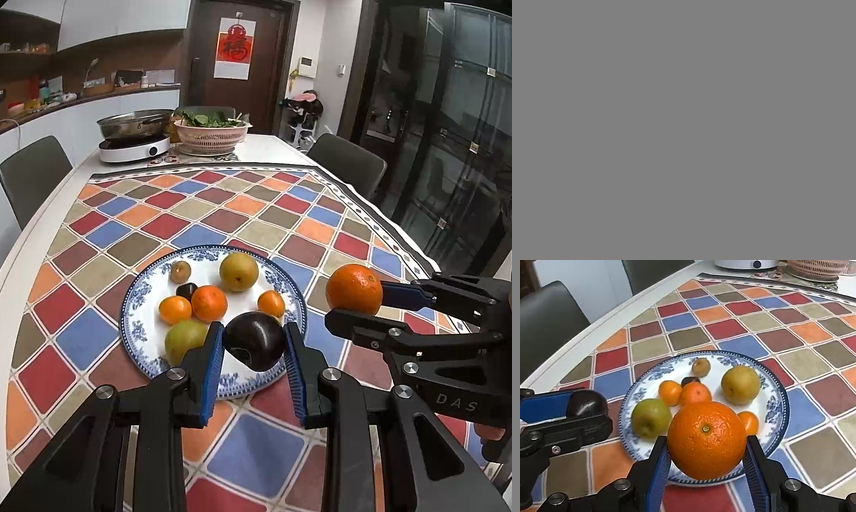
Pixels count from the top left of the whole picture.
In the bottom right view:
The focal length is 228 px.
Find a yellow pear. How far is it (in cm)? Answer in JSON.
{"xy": [740, 384], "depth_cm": 26.6}
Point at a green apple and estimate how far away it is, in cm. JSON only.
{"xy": [651, 417], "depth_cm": 23.7}
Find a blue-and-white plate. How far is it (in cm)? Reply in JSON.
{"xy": [780, 407], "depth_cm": 26.7}
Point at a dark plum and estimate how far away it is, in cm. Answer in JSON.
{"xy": [588, 404], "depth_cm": 12.4}
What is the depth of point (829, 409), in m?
0.272
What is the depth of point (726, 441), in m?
0.099
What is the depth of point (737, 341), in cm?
40.2
